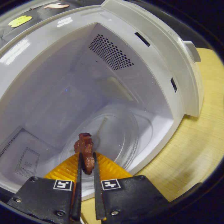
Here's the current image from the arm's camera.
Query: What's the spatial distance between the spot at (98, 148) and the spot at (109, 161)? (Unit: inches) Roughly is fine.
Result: About 4in
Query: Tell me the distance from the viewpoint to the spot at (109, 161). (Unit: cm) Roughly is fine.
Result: About 11cm
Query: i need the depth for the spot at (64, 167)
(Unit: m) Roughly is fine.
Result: About 0.08m
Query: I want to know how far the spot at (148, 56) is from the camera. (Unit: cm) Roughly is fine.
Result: About 9cm
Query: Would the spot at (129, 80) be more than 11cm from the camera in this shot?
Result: Yes
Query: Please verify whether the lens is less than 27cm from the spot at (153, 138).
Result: Yes
